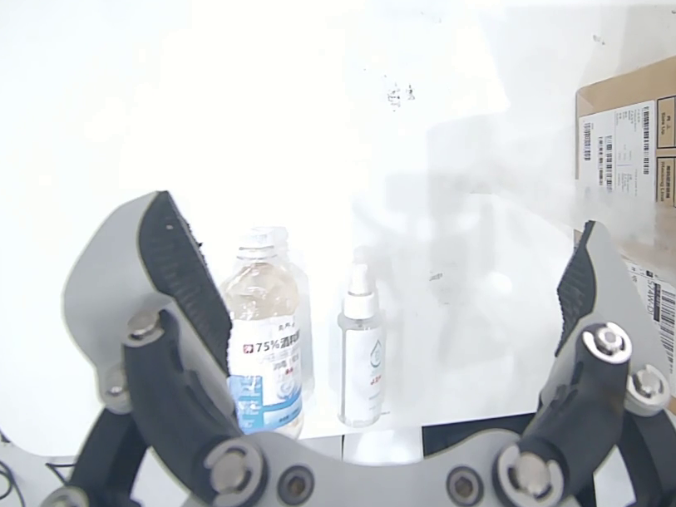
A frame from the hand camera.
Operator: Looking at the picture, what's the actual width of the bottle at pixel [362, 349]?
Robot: I'd say 3.8 centimetres.
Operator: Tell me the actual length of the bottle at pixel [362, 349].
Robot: close to 14.2 centimetres
